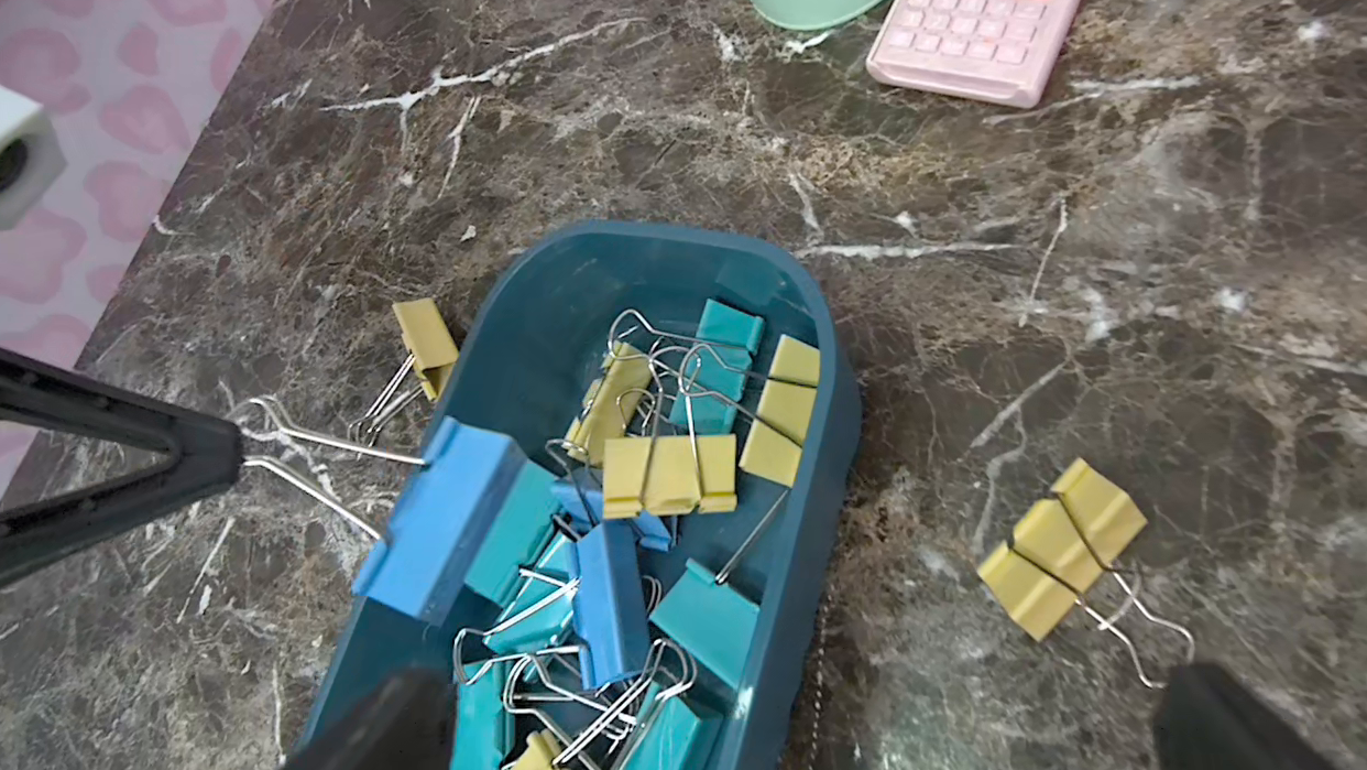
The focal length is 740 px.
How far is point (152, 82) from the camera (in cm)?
63.0
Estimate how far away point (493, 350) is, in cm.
31.1
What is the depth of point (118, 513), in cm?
18.7
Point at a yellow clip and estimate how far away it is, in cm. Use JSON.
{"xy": [649, 468], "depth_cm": 28.1}
